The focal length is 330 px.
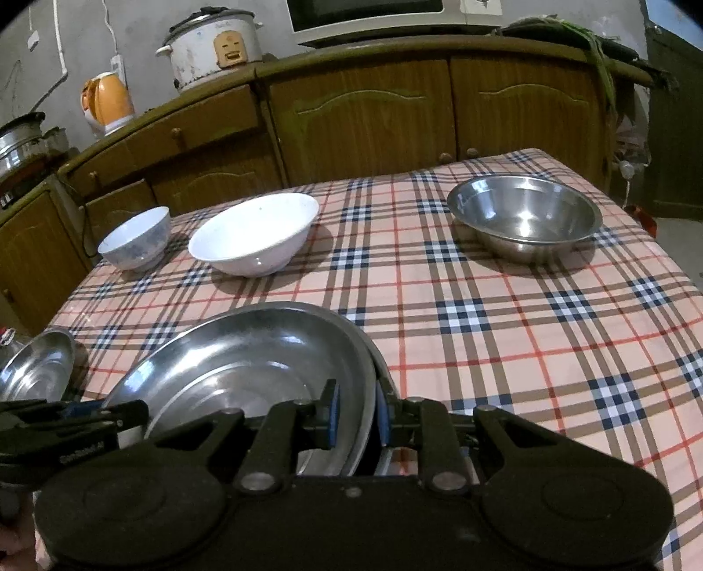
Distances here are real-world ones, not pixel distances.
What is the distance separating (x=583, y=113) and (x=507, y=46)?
8.68 inches

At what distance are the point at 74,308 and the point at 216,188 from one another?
45.2 centimetres

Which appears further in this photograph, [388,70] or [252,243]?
[388,70]

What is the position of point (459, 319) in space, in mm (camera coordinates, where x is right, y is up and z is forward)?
(85, -9, 251)

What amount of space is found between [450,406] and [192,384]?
0.181m

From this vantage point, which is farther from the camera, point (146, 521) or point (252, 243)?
point (252, 243)

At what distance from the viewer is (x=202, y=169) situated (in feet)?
2.229

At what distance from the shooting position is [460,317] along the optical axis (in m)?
0.252

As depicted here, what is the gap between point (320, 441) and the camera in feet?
0.294

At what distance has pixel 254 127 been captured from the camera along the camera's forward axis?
1.953ft

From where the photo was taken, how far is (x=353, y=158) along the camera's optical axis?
0.638m

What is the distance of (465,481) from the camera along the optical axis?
54mm

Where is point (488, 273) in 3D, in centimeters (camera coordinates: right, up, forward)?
(12.8, 3.3, 28.9)

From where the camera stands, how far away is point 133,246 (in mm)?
366

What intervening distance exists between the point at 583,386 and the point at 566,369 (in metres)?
0.019

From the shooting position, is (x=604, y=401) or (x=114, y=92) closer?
(x=604, y=401)

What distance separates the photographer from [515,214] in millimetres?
333

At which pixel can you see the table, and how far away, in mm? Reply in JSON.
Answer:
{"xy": [527, 330], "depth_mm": 228}
